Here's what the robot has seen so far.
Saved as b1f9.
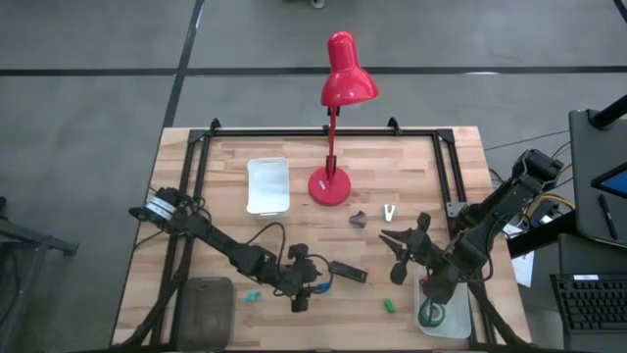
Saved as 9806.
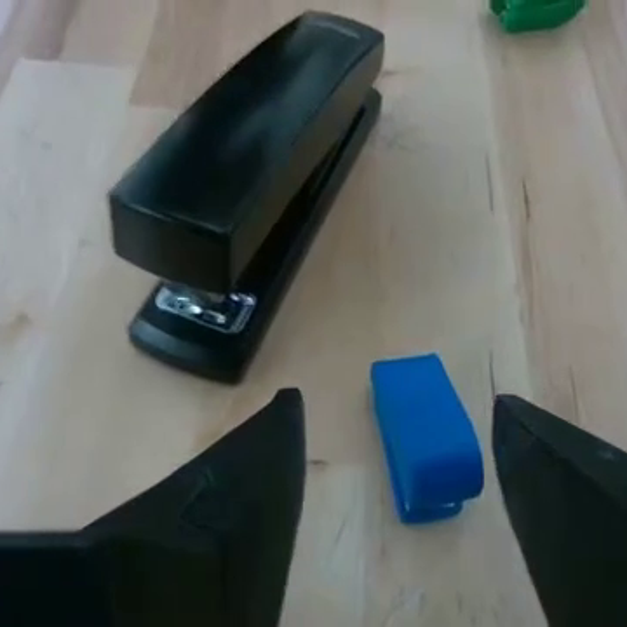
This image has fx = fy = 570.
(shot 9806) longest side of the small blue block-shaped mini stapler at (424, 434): 4.0 centimeters.
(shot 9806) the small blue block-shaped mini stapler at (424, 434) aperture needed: 2.1 centimeters.
